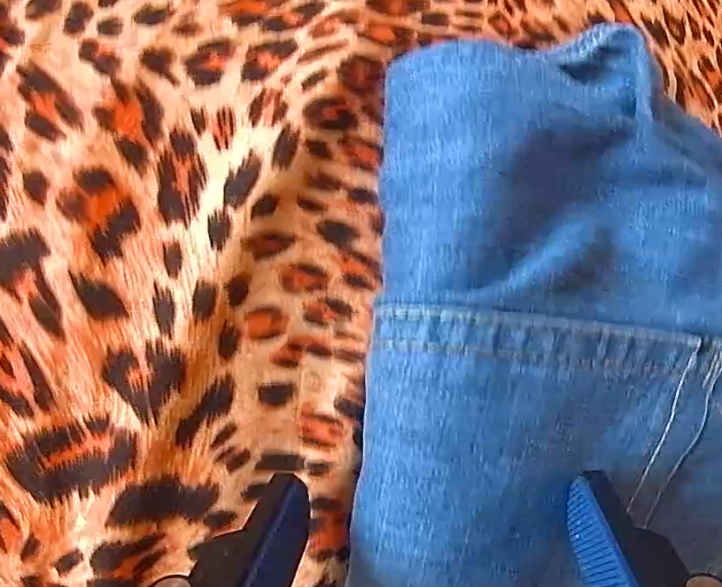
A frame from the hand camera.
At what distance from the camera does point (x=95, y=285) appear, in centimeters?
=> ~11.6 centimeters
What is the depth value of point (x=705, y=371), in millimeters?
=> ~119 millimeters
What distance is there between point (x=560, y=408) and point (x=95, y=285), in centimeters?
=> ~10.7 centimeters
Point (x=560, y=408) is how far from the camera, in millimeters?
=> ~107 millimeters
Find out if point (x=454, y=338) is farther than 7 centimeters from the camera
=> yes
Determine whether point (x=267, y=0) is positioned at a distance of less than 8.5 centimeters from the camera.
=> no
